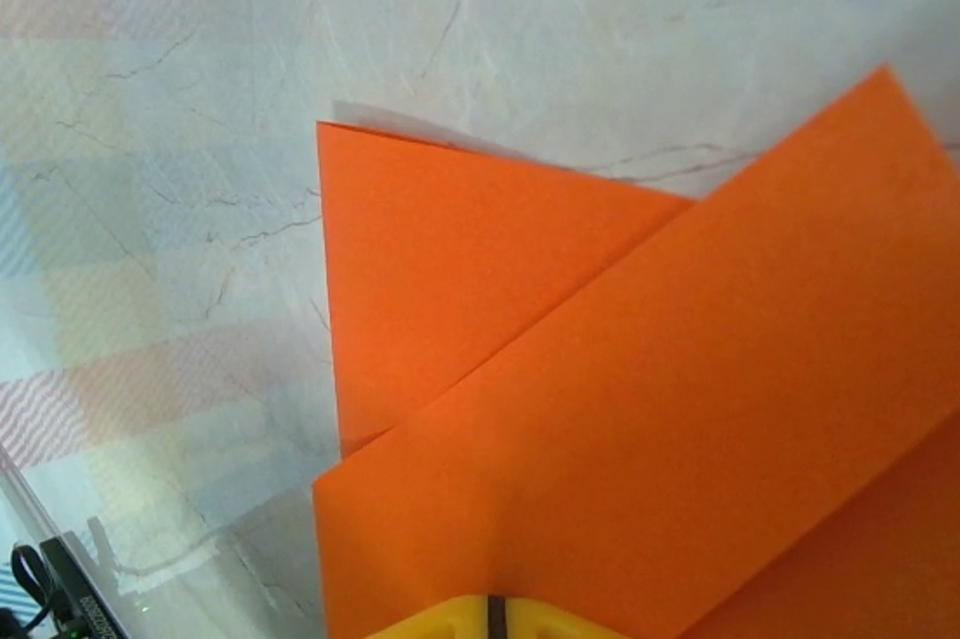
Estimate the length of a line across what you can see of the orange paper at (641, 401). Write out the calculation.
Physical size ≈ 3.1 cm
Endpoints: (568, 301), (763, 567)
Apparent size = √((763 − 568)² + (567 − 301)²) = 330 px
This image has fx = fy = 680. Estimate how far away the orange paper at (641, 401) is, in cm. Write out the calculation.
Depth = focal length × physical size / apparent size = 680 × 3.1 / 330 = 6.4 cm
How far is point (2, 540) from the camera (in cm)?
60.6
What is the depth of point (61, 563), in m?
0.403
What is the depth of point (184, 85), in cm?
11.6
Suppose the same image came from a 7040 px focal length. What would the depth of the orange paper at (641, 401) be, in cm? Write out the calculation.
Depth = focal length × physical size / apparent size = 7040 × 3.1 / 330 = 66.1 cm
